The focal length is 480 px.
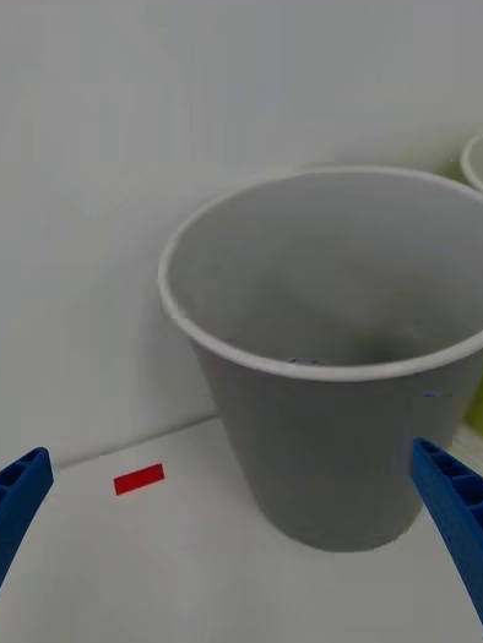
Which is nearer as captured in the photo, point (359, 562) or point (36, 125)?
point (36, 125)

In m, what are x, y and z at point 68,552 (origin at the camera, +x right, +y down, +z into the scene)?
(-0.144, 0.193, 0.397)

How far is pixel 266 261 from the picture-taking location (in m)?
0.381

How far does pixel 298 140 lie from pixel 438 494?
0.285 meters

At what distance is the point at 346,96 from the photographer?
0.337m

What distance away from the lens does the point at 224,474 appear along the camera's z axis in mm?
437

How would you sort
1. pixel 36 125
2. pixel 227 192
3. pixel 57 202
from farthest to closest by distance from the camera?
pixel 227 192
pixel 57 202
pixel 36 125

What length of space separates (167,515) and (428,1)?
434 millimetres

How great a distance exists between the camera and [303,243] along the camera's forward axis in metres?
0.380

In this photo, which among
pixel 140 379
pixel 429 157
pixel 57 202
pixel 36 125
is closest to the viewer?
pixel 36 125

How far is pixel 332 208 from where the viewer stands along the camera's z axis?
0.364 m

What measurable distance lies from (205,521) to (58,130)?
31.7cm

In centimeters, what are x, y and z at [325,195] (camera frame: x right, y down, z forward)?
(6.2, -9.4, 35.9)

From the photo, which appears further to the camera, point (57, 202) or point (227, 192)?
point (227, 192)

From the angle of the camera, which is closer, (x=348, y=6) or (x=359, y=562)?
(x=348, y=6)

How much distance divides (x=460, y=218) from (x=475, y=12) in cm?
15.1

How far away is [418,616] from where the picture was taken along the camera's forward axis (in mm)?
330

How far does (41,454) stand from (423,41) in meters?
0.356

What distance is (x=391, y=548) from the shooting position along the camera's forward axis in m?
0.370

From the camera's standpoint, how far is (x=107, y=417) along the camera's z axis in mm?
440

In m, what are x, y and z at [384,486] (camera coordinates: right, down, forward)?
(0.089, 0.104, 0.302)

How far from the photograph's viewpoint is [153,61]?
287mm

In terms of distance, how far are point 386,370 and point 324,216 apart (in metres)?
0.189
